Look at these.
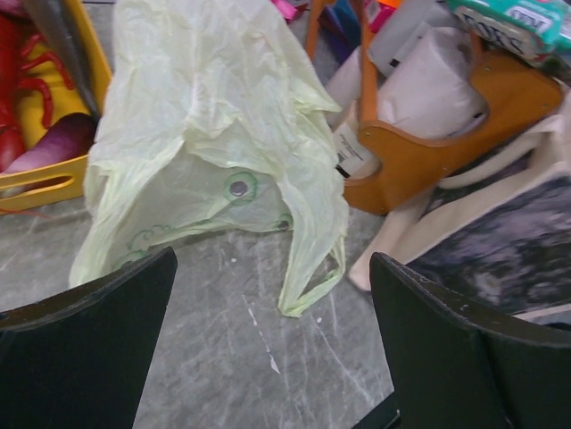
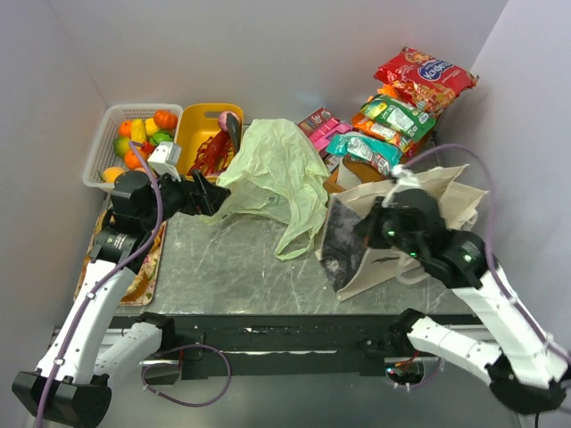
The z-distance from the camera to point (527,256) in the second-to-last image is 41.9 centimetres.
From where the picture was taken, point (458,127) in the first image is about 41.5 centimetres away.
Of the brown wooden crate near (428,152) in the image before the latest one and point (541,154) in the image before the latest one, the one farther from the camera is the brown wooden crate near (428,152) in the image before the latest one.
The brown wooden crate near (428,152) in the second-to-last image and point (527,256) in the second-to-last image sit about 17.2 centimetres from each other.
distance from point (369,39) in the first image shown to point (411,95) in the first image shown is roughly 16.1 centimetres
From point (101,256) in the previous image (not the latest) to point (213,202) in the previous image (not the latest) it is 14.8 centimetres.
